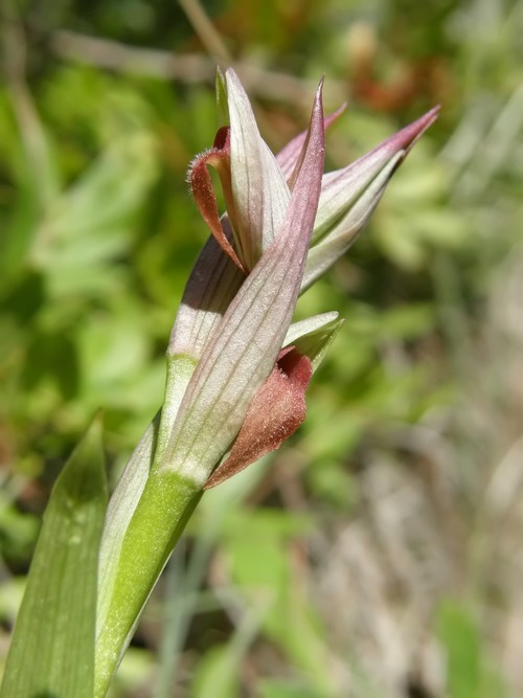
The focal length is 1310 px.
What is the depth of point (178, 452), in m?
0.115
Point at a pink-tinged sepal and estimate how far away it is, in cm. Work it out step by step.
Position in the image: (247, 330)
Edge pixels: (184, 477), (319, 88)
Size in pixels = √((319 − 184)² + (477 − 88)²) = 412 px
Physical size ≈ 3.6 cm
Depth = focal length × physical size ÷ size in pixels = 1310 × 3.6 ÷ 412 = 11.4 cm
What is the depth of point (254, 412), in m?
0.116
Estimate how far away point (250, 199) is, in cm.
11.3
